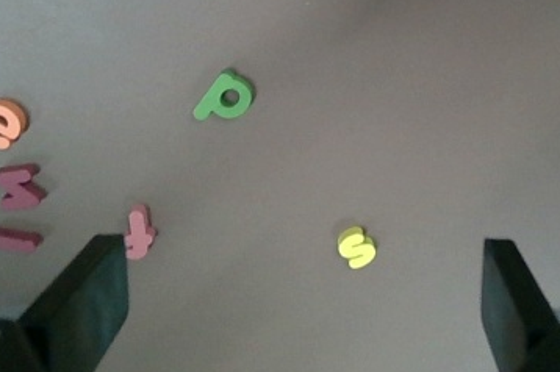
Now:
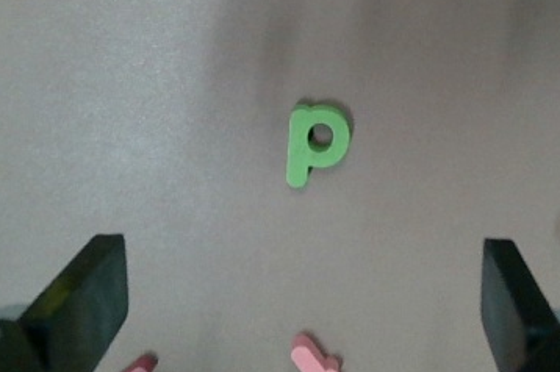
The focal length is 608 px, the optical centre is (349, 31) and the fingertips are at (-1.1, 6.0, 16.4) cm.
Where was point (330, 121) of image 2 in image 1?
[242, 91]
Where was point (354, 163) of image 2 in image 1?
[240, 123]
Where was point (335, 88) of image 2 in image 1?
[256, 72]
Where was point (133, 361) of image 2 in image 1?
[23, 164]
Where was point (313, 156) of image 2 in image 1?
[218, 106]
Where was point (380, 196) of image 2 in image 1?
[244, 151]
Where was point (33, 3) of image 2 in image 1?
out of view
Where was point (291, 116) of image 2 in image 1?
[220, 75]
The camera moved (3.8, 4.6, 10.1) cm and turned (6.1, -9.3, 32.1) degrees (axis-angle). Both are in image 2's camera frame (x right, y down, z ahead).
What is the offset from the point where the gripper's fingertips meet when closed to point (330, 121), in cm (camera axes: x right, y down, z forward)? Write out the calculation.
In image 1: (242, 91)
Lens distortion: small
Corrected for the turn = (242, 91) rotated by (-6.1, 9.3, -32.1) degrees = (402, 175)
Parallax in x = 402 - 330 = 72 px
Pixels from centre = 402 - 349 = 53 px
Depth = (focal length × move right - pixels from centre × move ahead) / parallax = (608 × 3.8 - 53 × 10.1) / 72 = (2310.4 - 535.3) / 72 = 1775.1 / 72 = 24.7 cm
Right of the camera = (x - centre x) × depth / focal length = (330 - 349) × 24.7 / 608 = -0.8 cm
Down from the camera = (y - centre y) × depth / focal length = (121 - 31) × 24.7 / 608 = 3.7 cm
Offset = (right, down, depth) - fingertips = (-0.8, 3.7, 24.7) - (-1.1, 6.0, 16.4) = (0.3, -2.3, 8.3) cm
Would closing now pinch that exact spot? no
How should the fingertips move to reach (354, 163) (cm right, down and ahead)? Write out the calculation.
In image 1: (240, 123)
Lens distortion: small
Corrected for the turn = (240, 123) rotated by (-6.1, 9.3, -32.1) degrees = (418, 204)
Parallax in x = 418 - 354 = 64 px
Pixels from centre = 418 - 349 = 69 px
Depth = (focal length × move right - pixels from centre × move ahead) / parallax = (608 × 3.8 - 69 × 10.1) / 64 = (2310.4 - 696.9) / 64 = 1613.5 / 64 = 25.2 cm
Right of the camera = (x - centre x) × depth / focal length = (354 - 349) × 25.2 / 608 = 0.2 cm
Down from the camera = (y - centre y) × depth / focal length = (163 - 31) × 25.2 / 608 = 5.5 cm
Offset = (right, down, depth) - fingertips = (0.2, 5.5, 25.2) - (-1.1, 6.0, 16.4) = (1.3, -0.5, 8.8) cm
Would closing now pinch that exact spot? no
